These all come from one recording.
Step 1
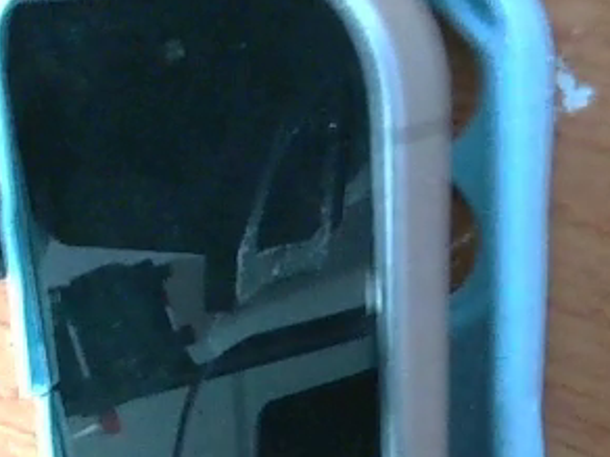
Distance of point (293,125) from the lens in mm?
88 mm

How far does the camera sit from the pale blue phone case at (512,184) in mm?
86 mm

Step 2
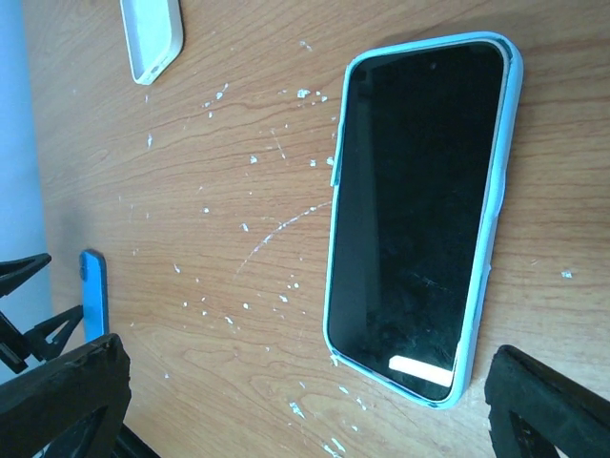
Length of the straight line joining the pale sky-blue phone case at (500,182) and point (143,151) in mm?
317 mm

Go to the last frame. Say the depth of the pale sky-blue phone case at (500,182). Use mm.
133 mm

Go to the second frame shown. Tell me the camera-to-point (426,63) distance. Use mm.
146 mm

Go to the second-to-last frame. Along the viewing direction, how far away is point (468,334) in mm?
94 mm

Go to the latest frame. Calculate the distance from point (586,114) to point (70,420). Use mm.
169 mm

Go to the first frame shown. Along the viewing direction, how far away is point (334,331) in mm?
91 mm

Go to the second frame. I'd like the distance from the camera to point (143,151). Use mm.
352 mm

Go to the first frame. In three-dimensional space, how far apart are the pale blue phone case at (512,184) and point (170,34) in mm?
41 mm

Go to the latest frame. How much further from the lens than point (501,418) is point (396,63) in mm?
67 mm

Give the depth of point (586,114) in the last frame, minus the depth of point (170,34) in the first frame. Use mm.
32 mm

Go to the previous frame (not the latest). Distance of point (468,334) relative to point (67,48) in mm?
59 mm

